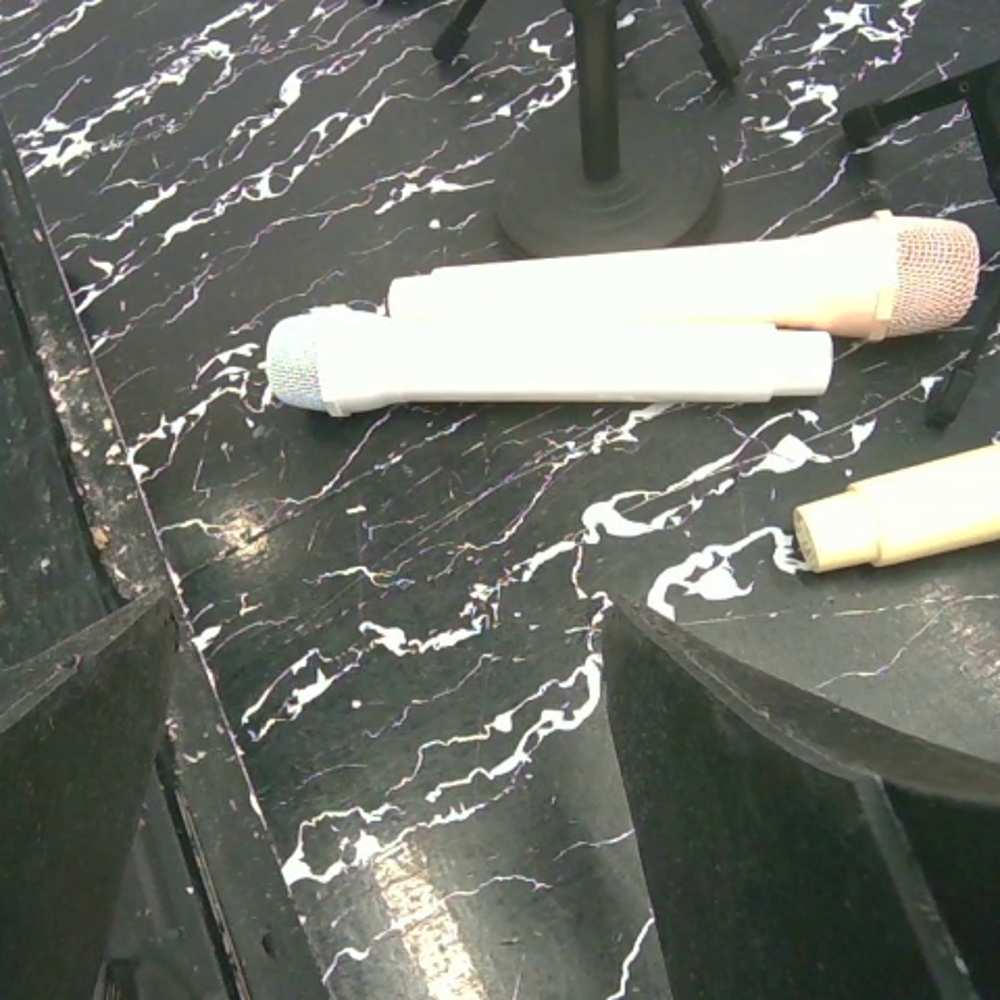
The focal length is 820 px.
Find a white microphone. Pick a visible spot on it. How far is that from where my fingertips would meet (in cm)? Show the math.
Where the fingertips would meet: pixel (384, 617), depth: about 14.9 cm
White microphone: pixel (342, 363), depth: about 35.1 cm
Ahead = object depth - fingertip depth = 35.1 - 14.9 = 20.2 cm
Right of the fingertips: about -2.0 cm
Down from the fingertips: about -8.2 cm
Distance = sqrt(ahead^2 + right^2 + down^2) = sqrt(20.2^2 + (-2.0)^2 + (-8.2)^2) = 21.9 cm
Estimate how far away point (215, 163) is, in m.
0.49
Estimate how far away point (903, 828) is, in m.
0.06
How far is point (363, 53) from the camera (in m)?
0.50
